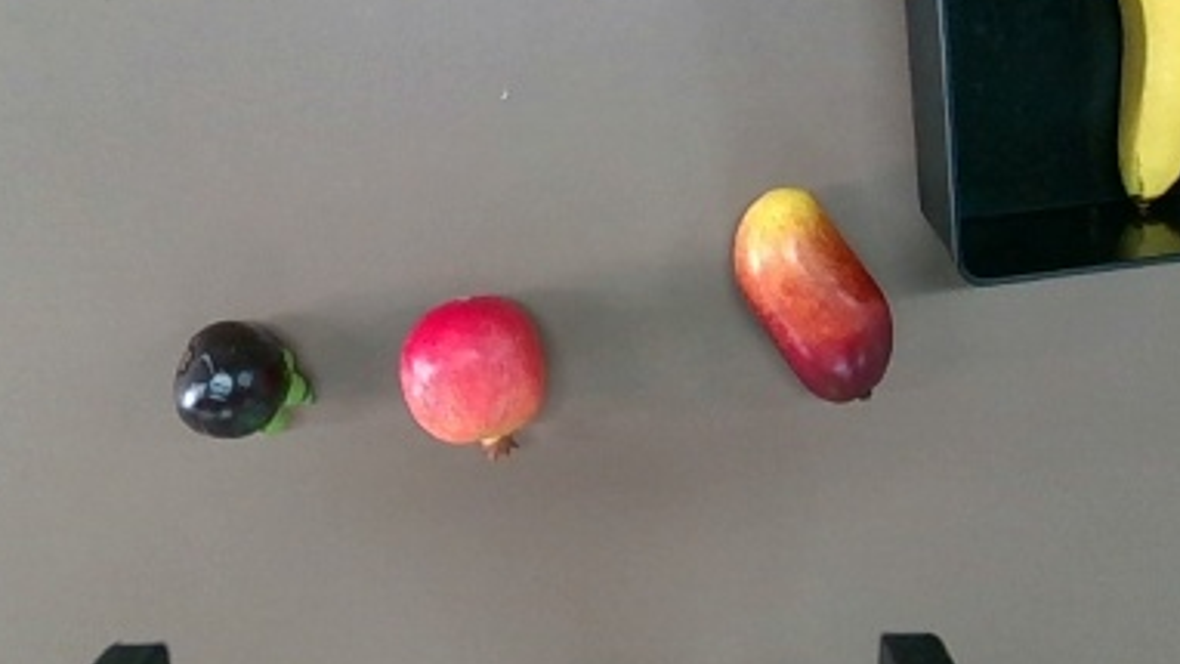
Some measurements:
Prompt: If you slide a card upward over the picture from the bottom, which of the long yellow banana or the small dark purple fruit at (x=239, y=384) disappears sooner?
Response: The small dark purple fruit

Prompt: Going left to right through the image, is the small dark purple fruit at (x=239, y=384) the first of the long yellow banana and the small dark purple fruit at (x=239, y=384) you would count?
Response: Yes

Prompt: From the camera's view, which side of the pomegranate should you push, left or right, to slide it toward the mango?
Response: Left

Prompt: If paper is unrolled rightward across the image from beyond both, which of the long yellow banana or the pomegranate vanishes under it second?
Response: The long yellow banana

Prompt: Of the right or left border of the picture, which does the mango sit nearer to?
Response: Right

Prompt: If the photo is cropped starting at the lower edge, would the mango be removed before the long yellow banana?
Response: Yes

